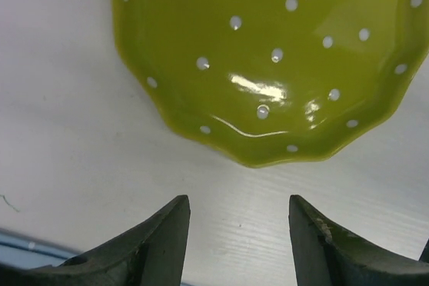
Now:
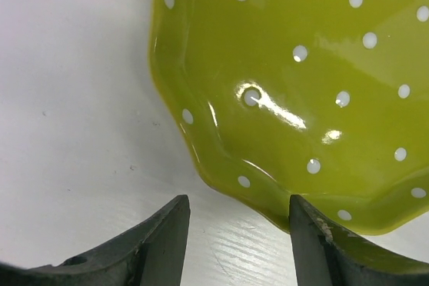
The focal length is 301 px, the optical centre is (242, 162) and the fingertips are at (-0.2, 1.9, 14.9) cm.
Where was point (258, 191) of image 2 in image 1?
[217, 138]
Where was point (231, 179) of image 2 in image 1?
[194, 129]
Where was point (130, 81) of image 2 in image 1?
[107, 66]
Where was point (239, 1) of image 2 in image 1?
out of view
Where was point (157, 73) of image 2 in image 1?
[124, 53]
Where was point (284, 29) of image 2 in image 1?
[219, 7]
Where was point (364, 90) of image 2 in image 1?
[293, 45]
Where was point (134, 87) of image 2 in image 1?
[111, 69]
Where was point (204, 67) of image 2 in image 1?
[161, 45]
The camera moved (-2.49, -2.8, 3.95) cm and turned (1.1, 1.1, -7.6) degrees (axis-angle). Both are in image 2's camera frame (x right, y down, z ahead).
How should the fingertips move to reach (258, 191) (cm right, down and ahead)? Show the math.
Match in image 1: (217, 138)
Lens distortion: small
With the camera's turn undone = (217, 138) rotated by (-1.1, -1.1, 7.6) degrees = (214, 140)
Parallax in y = 140 - 191 = -51 px
Pixels from centre = 140 - 162 = -22 px
Depth = (focal length * move down - pixels from centre * move ahead) / parallax = (301 * (-2.8) - (-22) * 3.95) / (-51) = (-842.8 - (-86.9)) / (-51) = -755.9 / (-51) = 14.8 cm
Right of the camera = (x - centre x) * depth / focal length = (258 - 242) * 14.8 / 301 = 0.8 cm
Down from the camera = (y - centre y) * depth / focal length = (191 - 162) * 14.8 / 301 = 1.4 cm
Offset = (right, down, depth) - fingertips = (0.8, 1.4, 14.8) - (-0.2, 1.9, 14.9) = (1.0, -0.5, -0.1) cm
Between the fingers? yes
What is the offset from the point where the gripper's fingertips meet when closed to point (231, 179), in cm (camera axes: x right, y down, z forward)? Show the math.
Match in image 1: (194, 129)
Lens distortion: small
With the camera's turn undone = (194, 129) rotated by (-1.1, -1.1, 7.6) degrees = (193, 128)
Parallax in y = 128 - 179 = -51 px
Pixels from centre = 128 - 162 = -34 px
Depth = (focal length * move down - pixels from centre * move ahead) / parallax = (301 * (-2.8) - (-34) * 3.95) / (-51) = (-842.8 - (-134.3)) / (-51) = -708.5 / (-51) = 13.9 cm
Right of the camera = (x - centre x) * depth / focal length = (231 - 242) * 13.9 / 301 = -0.5 cm
Down from the camera = (y - centre y) * depth / focal length = (179 - 162) * 13.9 / 301 = 0.8 cm
Offset = (right, down, depth) - fingertips = (-0.5, 0.8, 13.9) - (-0.2, 1.9, 14.9) = (-0.3, -1.1, -1.0) cm
Between the fingers? maybe
